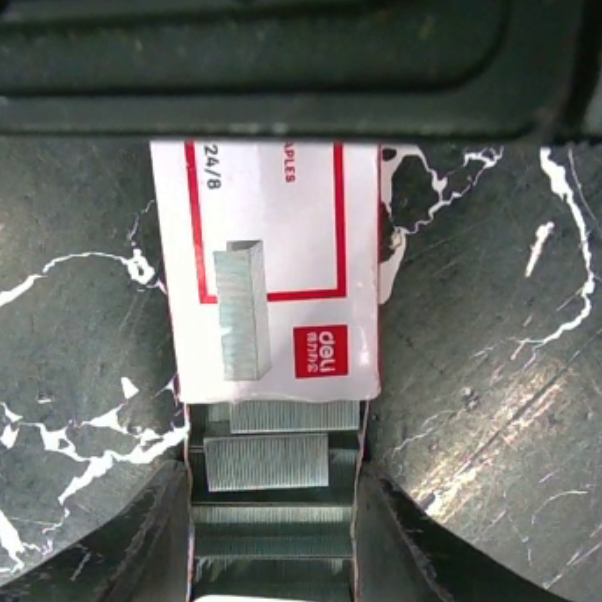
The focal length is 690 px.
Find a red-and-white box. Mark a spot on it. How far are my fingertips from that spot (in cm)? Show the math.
Where the fingertips would meet: at (277, 485), depth ~ 14.9 cm
Red-and-white box: at (304, 199), depth ~ 11.7 cm
Forward = object depth - fingertip depth = 11.7 - 14.9 = -3.2 cm
Right of the fingertips ~ 0.5 cm
Down from the fingertips ~ -5.3 cm
Total distance = sqrt(forward**2 + right**2 + down**2) = sqrt((-3.2)**2 + 0.5**2 + (-5.3)**2) = 6.2 cm
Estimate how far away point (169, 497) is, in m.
0.121
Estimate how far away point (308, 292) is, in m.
0.123
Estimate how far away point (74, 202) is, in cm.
13.1
